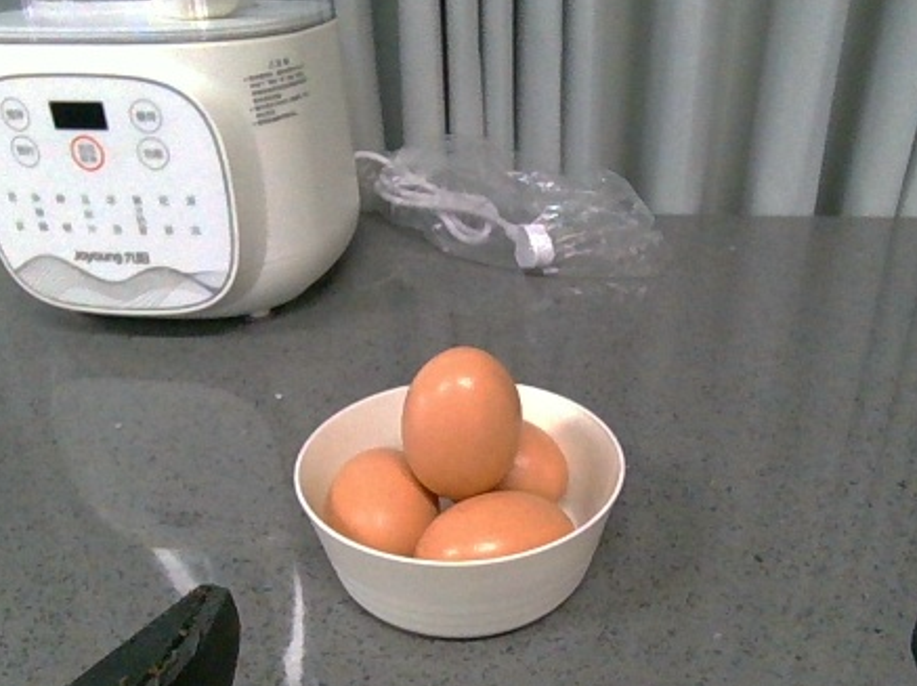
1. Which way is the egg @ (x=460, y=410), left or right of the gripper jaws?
left
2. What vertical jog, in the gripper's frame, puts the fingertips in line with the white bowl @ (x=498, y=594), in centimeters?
11.4 cm down
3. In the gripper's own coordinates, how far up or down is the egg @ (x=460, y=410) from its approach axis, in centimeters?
6.6 cm down
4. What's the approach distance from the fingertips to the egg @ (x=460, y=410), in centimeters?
16.7 cm
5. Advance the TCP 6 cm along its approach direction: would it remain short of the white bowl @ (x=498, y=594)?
yes
